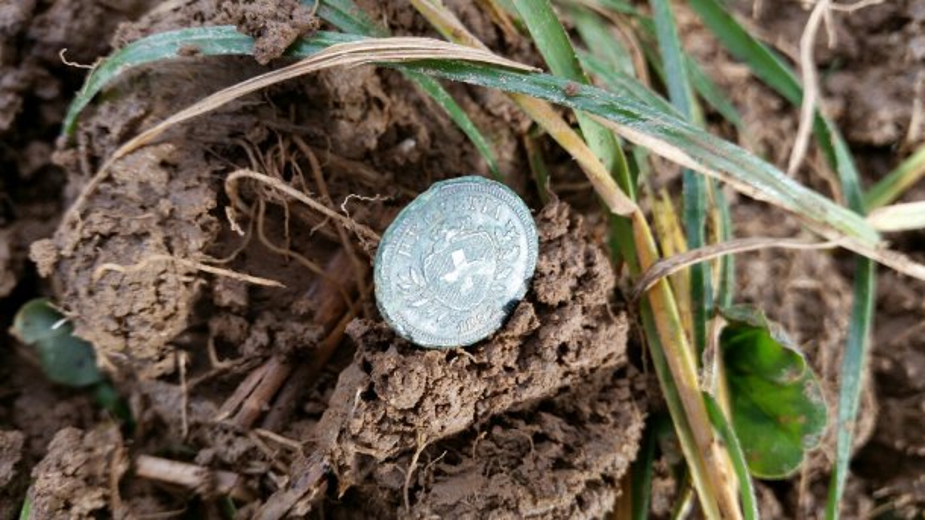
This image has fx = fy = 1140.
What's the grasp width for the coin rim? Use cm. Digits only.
1.6

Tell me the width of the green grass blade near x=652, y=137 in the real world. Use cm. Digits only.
0.3

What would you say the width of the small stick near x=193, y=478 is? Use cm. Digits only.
0.2

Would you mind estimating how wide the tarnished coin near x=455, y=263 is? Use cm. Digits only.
1.6

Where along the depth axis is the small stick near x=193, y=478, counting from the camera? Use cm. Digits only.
10.8

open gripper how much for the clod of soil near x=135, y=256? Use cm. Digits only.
1.5

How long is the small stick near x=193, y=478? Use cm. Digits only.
1.2

